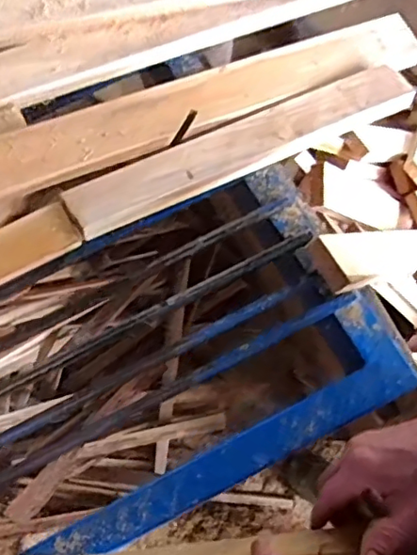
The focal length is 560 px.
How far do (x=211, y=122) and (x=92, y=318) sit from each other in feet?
2.461

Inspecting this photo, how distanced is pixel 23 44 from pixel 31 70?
38mm

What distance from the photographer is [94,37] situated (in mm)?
682

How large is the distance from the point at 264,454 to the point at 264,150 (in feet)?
1.039

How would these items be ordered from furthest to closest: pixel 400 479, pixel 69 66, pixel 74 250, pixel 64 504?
1. pixel 64 504
2. pixel 69 66
3. pixel 74 250
4. pixel 400 479

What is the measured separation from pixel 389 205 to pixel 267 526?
76.5 cm

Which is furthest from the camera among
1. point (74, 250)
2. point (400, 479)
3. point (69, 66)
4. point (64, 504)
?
point (64, 504)

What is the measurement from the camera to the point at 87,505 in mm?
1193

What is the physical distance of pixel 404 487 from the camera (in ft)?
1.314

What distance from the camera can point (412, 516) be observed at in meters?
0.398

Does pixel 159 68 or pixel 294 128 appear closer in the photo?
pixel 294 128

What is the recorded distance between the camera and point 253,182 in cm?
63.3

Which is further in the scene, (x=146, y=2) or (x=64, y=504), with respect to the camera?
(x=64, y=504)

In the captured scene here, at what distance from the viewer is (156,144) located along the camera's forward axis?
60.6 centimetres

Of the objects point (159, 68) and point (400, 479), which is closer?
point (400, 479)

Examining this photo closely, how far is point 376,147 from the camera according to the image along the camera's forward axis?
109.7 centimetres

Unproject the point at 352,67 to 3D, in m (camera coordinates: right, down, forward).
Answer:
(0.162, -0.234, 0.706)

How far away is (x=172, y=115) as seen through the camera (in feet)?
2.050

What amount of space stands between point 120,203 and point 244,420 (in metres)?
0.894

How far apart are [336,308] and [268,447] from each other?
0.504ft

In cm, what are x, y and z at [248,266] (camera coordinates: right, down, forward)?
(3.9, -0.8, 58.6)

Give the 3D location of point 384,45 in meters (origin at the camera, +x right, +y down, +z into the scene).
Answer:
(0.201, -0.261, 0.720)

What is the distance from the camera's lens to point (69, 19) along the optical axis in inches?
26.30
